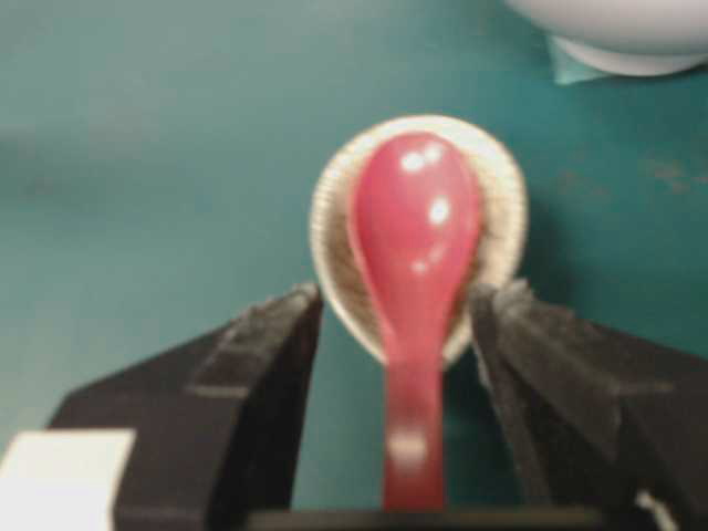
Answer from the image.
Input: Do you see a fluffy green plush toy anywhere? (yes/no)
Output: no
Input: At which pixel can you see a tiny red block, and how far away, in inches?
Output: I can't spot any tiny red block.
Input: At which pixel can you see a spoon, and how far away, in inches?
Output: [412, 254], 8.2 inches
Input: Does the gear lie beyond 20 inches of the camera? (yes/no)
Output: There isn't a gear in this view.
